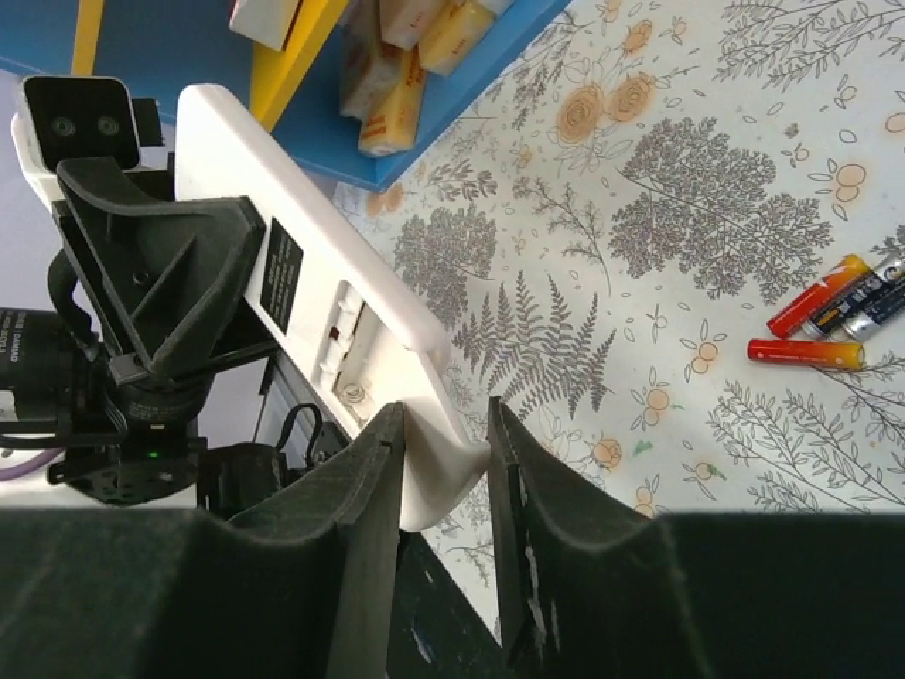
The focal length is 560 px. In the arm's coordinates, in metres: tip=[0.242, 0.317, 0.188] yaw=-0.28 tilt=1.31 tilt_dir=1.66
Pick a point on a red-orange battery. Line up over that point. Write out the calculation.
Red-orange battery: pixel (853, 268)
Going straight down, the gripper lands at: (447, 417)
Error right in the image ≈ 0.052 m
Error up in the image ≈ 0.067 m
Image right, in the arm's axes = (cos(yaw), sin(yaw)) = (cos(-0.28), sin(-0.28)) = (0.961, -0.276)
Image up, in the arm's axes = (-sin(yaw), cos(yaw)) = (0.276, 0.961)
Move = error right × image right + error up × image up = 0.052 × (0.961, -0.276) + 0.067 × (0.276, 0.961) = (0.068, 0.050) m
Goal = tip + move = (0.242, 0.317) + (0.068, 0.050) = (0.310, 0.367) m
Length of the move = √(0.068² + 0.050²) = 0.084 m
Lined up to begin with (within 0.02 m)? 0.084 ≥ 0.02, so no
